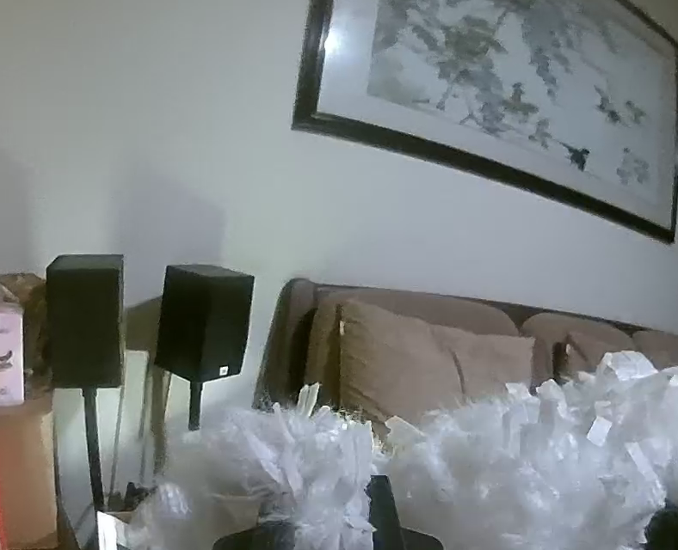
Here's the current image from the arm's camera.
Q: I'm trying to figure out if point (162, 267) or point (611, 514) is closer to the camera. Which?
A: point (611, 514)
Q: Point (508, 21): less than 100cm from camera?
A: no
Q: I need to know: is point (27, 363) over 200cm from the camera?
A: no
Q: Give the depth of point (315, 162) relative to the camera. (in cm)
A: 131
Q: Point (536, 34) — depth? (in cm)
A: 158
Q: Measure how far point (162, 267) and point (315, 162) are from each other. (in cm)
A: 45
